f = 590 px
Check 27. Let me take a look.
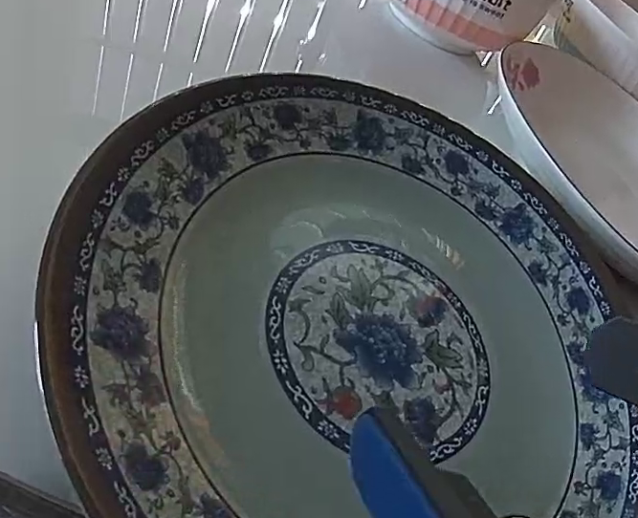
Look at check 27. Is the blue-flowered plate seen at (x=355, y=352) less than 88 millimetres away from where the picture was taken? No.
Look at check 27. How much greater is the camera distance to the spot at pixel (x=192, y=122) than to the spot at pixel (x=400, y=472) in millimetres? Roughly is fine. 73
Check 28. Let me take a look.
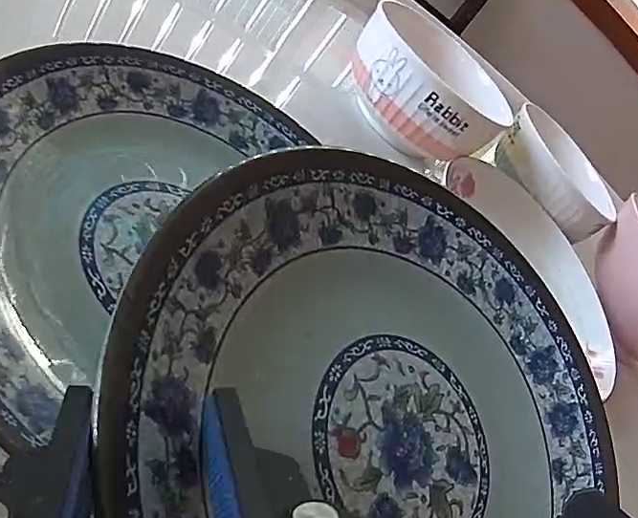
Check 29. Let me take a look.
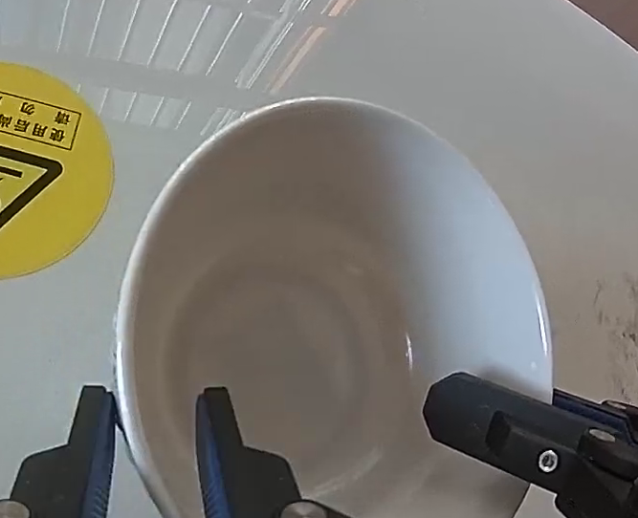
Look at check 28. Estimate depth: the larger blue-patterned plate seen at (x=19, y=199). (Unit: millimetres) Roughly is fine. 163
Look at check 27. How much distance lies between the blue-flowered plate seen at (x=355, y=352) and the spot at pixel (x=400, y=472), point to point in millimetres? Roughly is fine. 67
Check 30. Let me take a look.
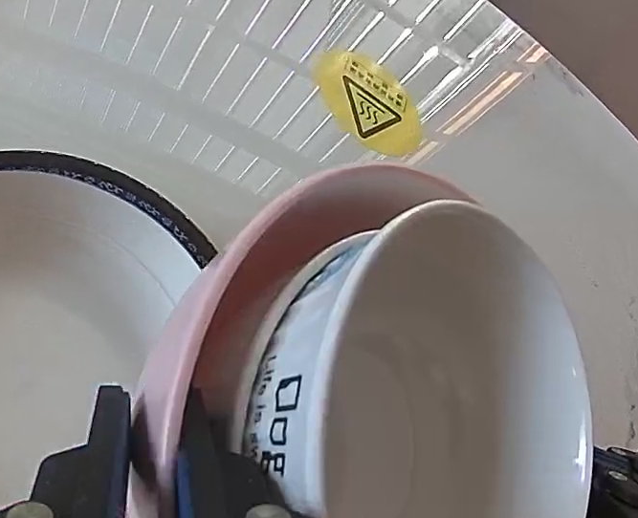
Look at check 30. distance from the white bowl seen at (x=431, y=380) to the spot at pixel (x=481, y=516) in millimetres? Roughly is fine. 47
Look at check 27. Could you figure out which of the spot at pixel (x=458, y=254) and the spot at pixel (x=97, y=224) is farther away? spot at pixel (x=458, y=254)
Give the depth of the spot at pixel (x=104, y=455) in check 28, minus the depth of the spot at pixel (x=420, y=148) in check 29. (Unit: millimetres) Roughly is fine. -49
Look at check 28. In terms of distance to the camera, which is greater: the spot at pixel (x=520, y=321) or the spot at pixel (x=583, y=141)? spot at pixel (x=583, y=141)
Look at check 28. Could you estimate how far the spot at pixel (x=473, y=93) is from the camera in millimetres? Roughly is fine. 405
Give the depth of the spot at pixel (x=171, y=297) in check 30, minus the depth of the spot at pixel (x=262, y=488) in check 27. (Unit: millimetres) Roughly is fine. 123
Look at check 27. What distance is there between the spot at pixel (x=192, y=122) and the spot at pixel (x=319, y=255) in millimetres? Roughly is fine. 55
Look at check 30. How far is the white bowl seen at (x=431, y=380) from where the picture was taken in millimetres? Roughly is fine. 179
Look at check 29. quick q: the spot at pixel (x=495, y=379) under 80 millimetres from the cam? No.
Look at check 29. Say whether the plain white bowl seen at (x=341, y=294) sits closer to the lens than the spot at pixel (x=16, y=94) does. Yes.
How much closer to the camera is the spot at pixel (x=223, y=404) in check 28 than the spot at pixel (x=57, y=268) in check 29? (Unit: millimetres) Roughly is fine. 83
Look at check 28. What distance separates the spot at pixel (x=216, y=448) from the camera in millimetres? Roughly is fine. 105
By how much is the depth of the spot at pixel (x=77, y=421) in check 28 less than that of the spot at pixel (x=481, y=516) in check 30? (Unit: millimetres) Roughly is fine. 69
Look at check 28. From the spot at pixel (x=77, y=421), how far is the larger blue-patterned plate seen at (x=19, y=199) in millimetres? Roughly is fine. 94
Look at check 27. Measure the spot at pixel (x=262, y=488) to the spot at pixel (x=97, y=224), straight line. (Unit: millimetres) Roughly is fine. 76
